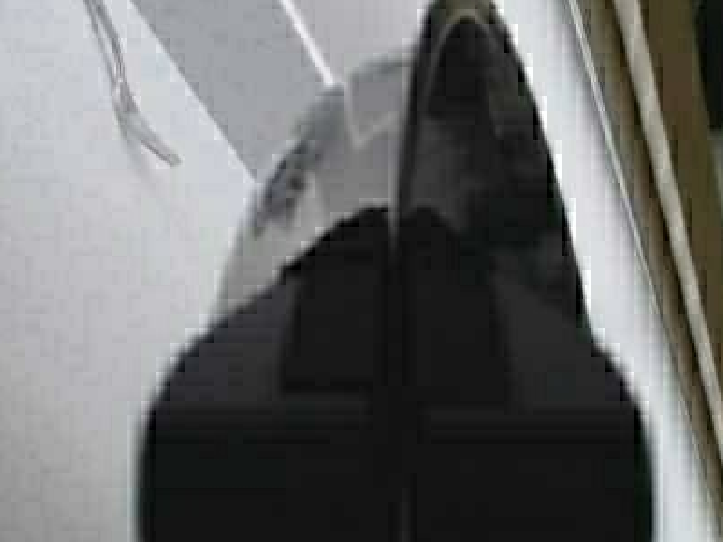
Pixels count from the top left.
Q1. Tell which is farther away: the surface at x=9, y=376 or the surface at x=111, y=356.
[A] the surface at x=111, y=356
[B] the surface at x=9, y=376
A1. [A]

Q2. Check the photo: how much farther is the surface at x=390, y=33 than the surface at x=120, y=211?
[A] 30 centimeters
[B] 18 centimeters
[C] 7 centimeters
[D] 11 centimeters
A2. [A]

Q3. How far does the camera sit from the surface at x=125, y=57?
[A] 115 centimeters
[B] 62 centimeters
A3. [B]

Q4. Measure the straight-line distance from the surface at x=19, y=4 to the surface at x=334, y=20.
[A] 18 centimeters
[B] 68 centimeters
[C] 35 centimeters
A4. [C]

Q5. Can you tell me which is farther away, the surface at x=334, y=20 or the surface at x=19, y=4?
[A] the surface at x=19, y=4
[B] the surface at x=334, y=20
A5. [B]

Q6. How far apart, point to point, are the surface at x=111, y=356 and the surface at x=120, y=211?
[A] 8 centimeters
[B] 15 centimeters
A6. [A]

